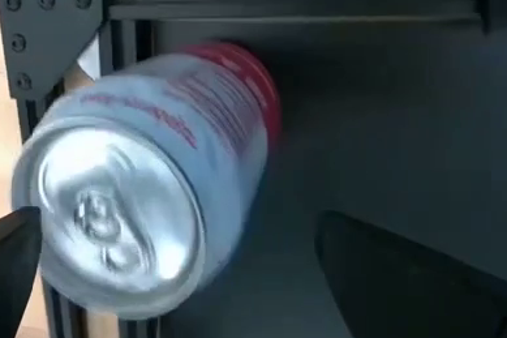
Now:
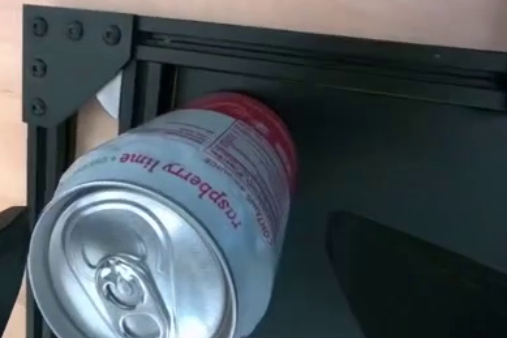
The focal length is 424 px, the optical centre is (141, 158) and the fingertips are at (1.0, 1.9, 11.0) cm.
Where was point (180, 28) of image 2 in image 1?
out of view
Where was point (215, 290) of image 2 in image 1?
[183, 212]
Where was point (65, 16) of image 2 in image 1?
out of view
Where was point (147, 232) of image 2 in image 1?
[114, 165]
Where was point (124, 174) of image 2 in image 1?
[85, 111]
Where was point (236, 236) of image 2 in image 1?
[196, 156]
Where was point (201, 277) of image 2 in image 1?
[169, 202]
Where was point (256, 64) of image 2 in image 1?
[228, 7]
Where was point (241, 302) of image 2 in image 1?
[208, 218]
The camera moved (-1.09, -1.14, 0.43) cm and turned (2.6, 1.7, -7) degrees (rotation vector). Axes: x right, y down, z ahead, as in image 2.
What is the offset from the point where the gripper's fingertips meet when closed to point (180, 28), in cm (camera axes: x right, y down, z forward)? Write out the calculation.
Match in image 1: out of view, so can't triangulate
Depth: about 18.5 cm
Right of the camera = (x - centre x) * depth / focal length = (180 - 141) * 18.5 / 424 = 1.7 cm
Down from the camera = (y - centre y) * depth / focal length = (28 - 158) * 18.5 / 424 = -5.7 cm
Offset = (right, down, depth) - fingertips = (1.7, -5.7, 18.5) - (1.0, 1.9, 11.0) = (0.7, -7.6, 7.5) cm
Between the fingers? no
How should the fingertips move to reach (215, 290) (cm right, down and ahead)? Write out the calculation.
Match in image 1: (183, 212)
Lens distortion: small
Without the rotation = (183, 212) rotated by (-2.6, -1.7, 7) degrees = (163, 235)
Shift in y = 235 - 290 = -55 px
Pixels from centre = 235 - 158 = 77 px
Depth = (focal length * move down - pixels from centre * move ahead) / shift = (424 * (-1.14) - 77 * 0.43) / (-55) = (-483.36 - 33.11) / (-55) = -516.47 / (-55) = 9.4 cm
Right of the camera = (x - centre x) * depth / focal length = (215 - 141) * 9.4 / 424 = 1.6 cm
Down from the camera = (y - centre y) * depth / focal length = (290 - 158) * 9.4 / 424 = 2.9 cm
Offset = (right, down, depth) - fingertips = (1.6, 2.9, 9.4) - (1.0, 1.9, 11.0) = (0.6, 1.0, -1.6) cm
Between the fingers? yes
